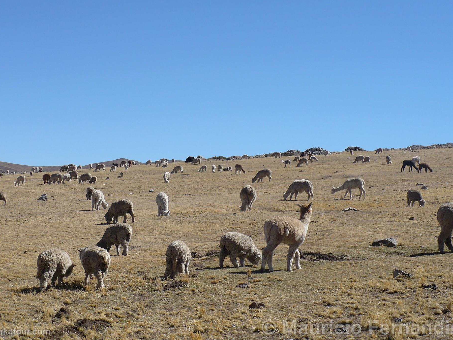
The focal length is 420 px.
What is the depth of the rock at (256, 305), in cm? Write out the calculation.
Edge pixels: (248, 305), (264, 304)
True size ≈ 40.0 cm
Size in pixels = sqrt((264 - 248)^2 + (305 - 304)^2) = 16 px
Distance from the camera = focal length * true size / size in pixels = 420 * 40.0 / 16 = 1050.0 cm
